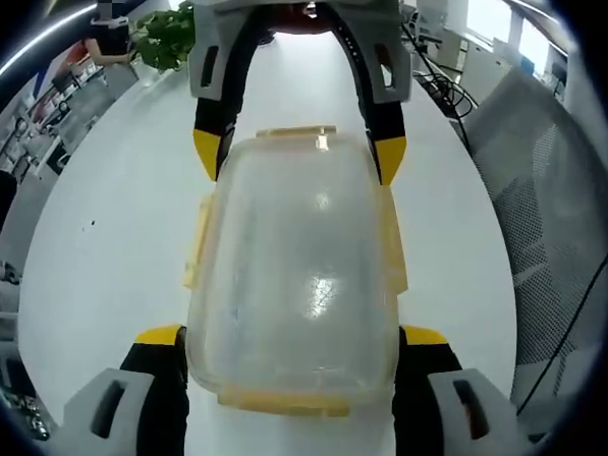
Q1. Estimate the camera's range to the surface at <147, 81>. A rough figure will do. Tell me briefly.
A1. The range from the camera to the surface at <147, 81> is 21 inches.

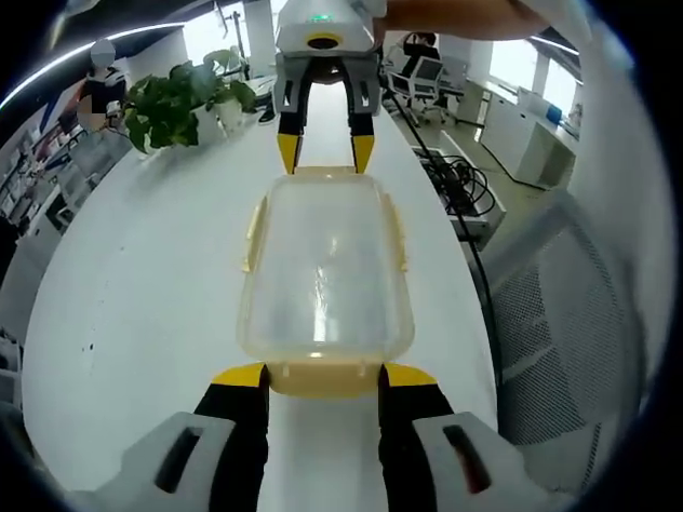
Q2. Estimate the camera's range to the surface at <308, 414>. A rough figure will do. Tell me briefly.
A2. The range from the camera to the surface at <308, 414> is 7 inches.

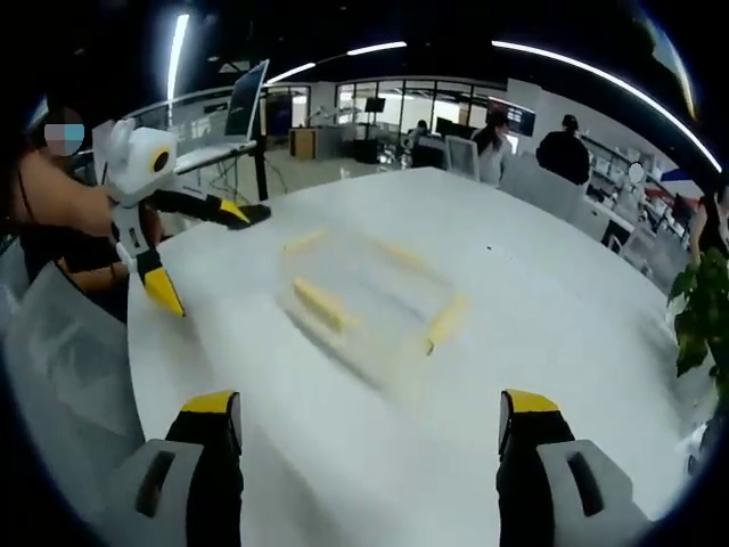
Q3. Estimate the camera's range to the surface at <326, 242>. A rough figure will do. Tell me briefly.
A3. The range from the camera to the surface at <326, 242> is 16 inches.

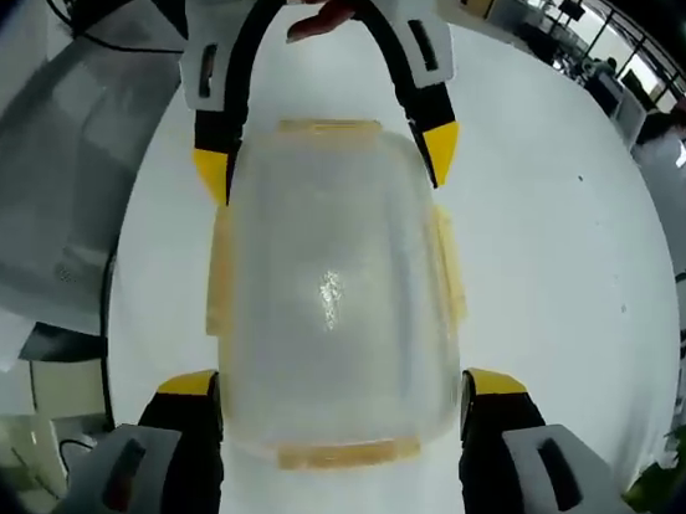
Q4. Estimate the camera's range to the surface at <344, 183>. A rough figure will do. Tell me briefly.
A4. The range from the camera to the surface at <344, 183> is 6 inches.

